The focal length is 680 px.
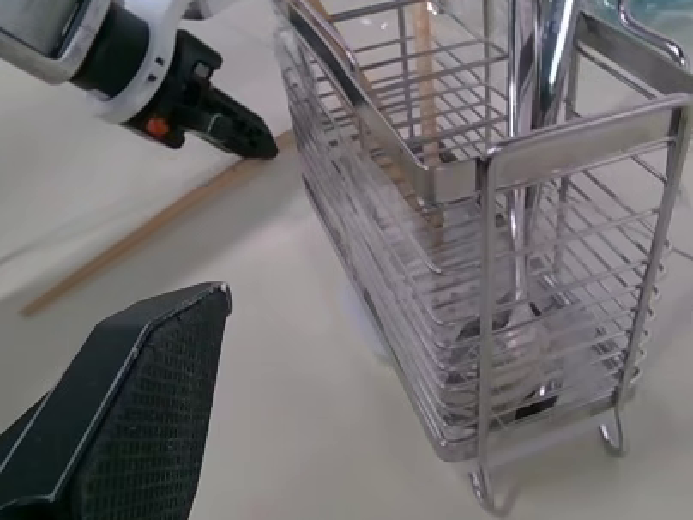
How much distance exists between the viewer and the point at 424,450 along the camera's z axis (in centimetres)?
26.8

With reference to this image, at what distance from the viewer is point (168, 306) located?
0.084 m

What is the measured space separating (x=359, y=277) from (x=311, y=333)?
3.6 centimetres

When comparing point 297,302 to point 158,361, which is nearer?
point 158,361

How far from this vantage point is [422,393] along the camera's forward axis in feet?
0.874

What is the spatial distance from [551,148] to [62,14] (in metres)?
0.255

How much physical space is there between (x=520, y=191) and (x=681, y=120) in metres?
0.044

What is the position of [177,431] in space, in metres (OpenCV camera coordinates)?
(-0.020, 0.020, 0.080)

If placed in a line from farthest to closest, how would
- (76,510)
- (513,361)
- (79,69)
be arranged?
(79,69), (513,361), (76,510)

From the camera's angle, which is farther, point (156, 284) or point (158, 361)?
point (156, 284)

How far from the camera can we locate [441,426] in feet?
0.787

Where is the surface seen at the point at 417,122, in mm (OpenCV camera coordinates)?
(35, -67, 332)

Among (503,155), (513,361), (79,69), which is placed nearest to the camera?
(503,155)

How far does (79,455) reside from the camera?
5.9 cm

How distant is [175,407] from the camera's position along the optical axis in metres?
0.080

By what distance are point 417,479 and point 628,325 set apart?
0.097 meters

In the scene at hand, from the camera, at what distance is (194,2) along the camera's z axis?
14.81 inches

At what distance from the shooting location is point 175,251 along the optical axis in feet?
1.281

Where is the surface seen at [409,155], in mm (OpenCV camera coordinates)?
(16, -26, 169)

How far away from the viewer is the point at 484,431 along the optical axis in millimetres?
237

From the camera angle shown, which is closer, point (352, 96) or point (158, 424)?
point (158, 424)

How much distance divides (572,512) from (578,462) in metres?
0.021

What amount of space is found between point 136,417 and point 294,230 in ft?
1.063
